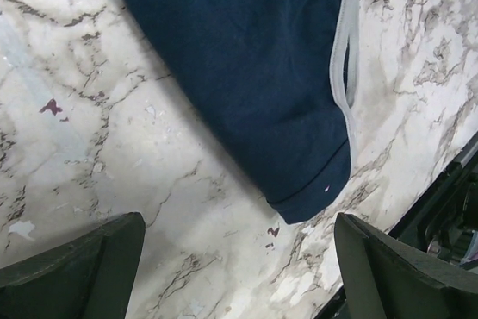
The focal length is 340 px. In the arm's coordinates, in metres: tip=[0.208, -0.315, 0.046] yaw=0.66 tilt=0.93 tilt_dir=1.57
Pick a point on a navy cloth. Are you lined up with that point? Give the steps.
Navy cloth: at (244, 36)
Where the gripper would land, going straight down: (199, 206)
Offset right in the picture ≈ 0.017 m
Offset up in the picture ≈ 0.083 m
Picture right, in the arm's axes = (cos(yaw), sin(yaw)) = (cos(0.66), sin(0.66)) = (0.790, 0.613)
Picture up, in the arm's axes = (-sin(yaw), cos(yaw)) = (-0.613, 0.790)
Move = offset right × picture right + offset up × picture up = 0.017 × (0.790, 0.613) + 0.083 × (-0.613, 0.790) = (-0.037, 0.076) m
New position = tip + move = (0.208, -0.315) + (-0.037, 0.076) = (0.171, -0.239) m
Distance to move = √((-0.037)² + 0.076²) = 0.085 m
Lined up (within 0.02 m)? 0.085 ≥ 0.02, so no
